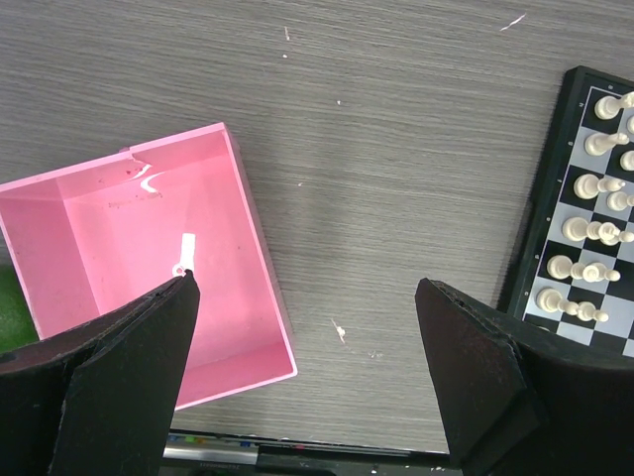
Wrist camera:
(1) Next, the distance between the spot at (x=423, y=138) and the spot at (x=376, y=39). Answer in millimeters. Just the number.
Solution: 87
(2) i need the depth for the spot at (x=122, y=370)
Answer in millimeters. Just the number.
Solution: 89
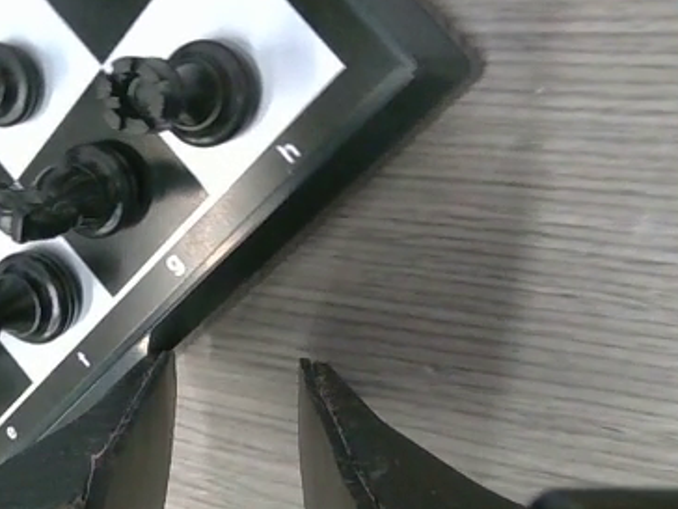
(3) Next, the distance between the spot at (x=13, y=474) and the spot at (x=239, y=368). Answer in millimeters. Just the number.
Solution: 76
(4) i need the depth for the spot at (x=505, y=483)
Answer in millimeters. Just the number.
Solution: 143
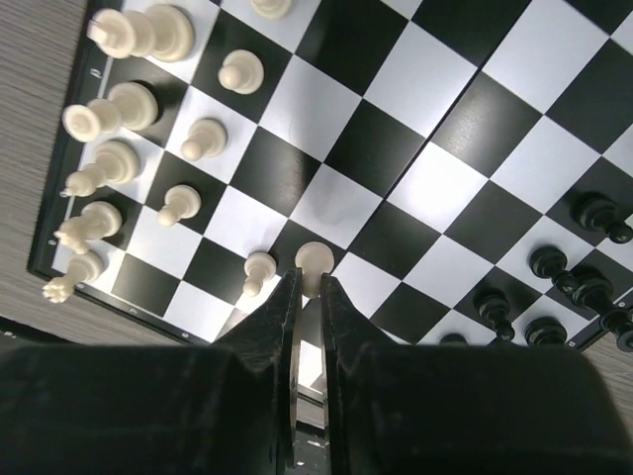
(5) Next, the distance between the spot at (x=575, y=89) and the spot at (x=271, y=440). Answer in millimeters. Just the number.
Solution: 161
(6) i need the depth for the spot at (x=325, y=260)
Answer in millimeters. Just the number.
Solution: 155
